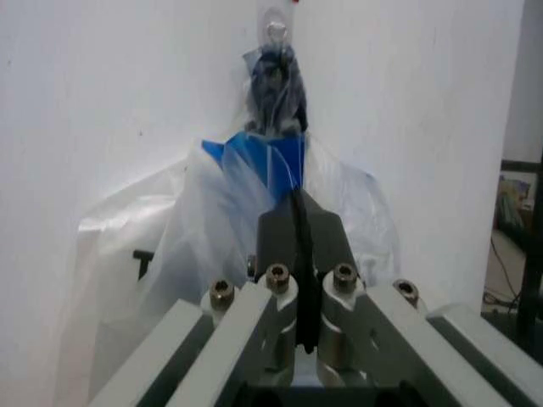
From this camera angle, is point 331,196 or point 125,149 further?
point 331,196

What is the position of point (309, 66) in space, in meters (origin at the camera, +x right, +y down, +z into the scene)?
(0.042, -0.117, 0.309)

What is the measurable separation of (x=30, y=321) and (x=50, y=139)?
10.9 centimetres

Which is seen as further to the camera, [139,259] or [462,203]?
[462,203]

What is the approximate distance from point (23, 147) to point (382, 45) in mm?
381

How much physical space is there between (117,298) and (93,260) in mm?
28

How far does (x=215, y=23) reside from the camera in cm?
25.6

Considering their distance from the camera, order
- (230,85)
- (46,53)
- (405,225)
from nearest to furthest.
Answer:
(46,53) → (230,85) → (405,225)

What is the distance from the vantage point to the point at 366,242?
0.303 m

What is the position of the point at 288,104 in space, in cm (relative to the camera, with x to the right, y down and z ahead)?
(1.6, -7.2, 26.2)

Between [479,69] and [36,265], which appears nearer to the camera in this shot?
[36,265]

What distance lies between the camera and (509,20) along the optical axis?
1.587 feet

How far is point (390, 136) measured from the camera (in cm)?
38.0

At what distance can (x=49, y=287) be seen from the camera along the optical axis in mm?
220

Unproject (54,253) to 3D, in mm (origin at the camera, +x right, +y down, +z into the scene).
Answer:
(-173, 29, 219)

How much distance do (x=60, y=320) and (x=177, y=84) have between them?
0.177 metres

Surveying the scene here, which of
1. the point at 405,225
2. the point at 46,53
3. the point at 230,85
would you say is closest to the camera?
the point at 46,53

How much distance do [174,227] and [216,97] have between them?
103 mm

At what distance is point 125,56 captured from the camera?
0.743 feet

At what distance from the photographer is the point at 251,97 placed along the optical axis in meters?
0.264

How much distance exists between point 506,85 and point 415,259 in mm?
313

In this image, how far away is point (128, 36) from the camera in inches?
8.90

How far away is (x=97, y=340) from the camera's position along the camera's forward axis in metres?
0.212
